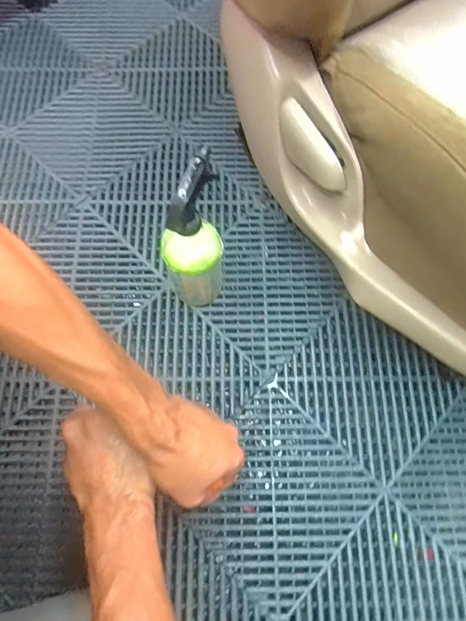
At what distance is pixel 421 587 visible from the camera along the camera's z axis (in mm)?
477

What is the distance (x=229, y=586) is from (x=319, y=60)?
60.8 cm

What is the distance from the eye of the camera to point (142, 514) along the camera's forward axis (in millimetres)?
343

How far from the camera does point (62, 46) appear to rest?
0.773 metres

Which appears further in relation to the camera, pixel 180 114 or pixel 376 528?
pixel 180 114

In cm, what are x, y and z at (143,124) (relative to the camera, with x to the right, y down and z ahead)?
(-15.2, -31.7, 69.7)

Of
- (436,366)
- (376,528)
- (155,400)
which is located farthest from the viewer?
(436,366)

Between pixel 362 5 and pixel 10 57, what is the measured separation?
64.6 cm

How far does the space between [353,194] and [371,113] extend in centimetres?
8.6

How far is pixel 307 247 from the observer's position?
2.044 ft

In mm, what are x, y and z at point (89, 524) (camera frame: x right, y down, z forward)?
(-120, 179, 341)

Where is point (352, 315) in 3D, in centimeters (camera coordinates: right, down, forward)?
(17.1, 0.7, 58.3)

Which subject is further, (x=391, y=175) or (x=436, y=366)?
(x=436, y=366)

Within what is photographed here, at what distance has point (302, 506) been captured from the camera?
50.4cm

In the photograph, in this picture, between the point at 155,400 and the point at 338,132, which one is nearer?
the point at 155,400

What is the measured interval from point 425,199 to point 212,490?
333 mm

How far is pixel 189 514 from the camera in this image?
1.644 feet

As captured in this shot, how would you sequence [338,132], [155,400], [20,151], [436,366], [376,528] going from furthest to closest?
1. [20,151]
2. [436,366]
3. [376,528]
4. [338,132]
5. [155,400]

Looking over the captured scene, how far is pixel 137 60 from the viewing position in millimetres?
749

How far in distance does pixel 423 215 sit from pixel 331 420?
0.286m

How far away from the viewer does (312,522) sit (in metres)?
0.498

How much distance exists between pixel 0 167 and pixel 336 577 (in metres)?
0.769

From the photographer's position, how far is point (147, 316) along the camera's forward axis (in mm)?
584
